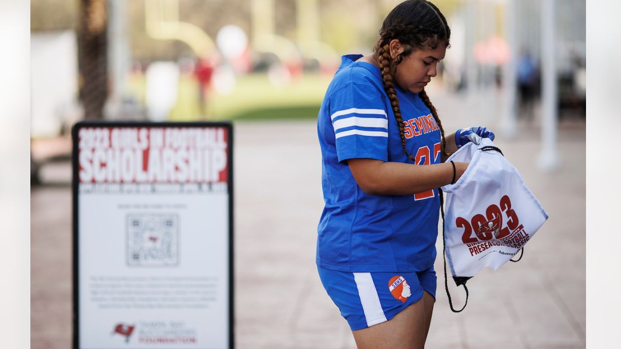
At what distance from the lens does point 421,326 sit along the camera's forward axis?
5.60 meters

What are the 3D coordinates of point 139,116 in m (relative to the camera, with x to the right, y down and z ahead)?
(-4.07, -1.39, 40.43)

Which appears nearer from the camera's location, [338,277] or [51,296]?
[338,277]

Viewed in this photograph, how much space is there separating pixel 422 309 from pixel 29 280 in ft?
4.49

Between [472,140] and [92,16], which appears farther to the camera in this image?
[92,16]

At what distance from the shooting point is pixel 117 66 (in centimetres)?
3674

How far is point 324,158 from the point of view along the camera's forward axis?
5.60m

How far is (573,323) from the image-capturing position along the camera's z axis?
11.8 meters

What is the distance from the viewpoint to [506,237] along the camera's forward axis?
19.0 feet

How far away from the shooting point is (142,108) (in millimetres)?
43585

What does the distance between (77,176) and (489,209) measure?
340 centimetres

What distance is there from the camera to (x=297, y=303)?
1308 cm

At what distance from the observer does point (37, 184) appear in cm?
2732

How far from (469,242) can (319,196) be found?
18.7 meters

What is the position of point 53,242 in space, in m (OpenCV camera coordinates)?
(-2.77, 0.74, 18.31)

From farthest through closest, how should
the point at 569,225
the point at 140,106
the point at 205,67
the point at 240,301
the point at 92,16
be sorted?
the point at 205,67 > the point at 140,106 > the point at 92,16 > the point at 569,225 > the point at 240,301

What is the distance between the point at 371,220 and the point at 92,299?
3.45m

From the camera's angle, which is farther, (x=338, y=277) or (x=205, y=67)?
(x=205, y=67)

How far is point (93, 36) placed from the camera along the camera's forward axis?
102ft

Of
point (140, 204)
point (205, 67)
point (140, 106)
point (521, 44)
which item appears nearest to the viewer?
point (140, 204)

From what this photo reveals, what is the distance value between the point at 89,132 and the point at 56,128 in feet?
84.7

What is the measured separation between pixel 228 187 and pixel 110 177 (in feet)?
1.97

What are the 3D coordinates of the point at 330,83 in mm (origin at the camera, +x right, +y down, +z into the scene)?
(67, -304, 5632)
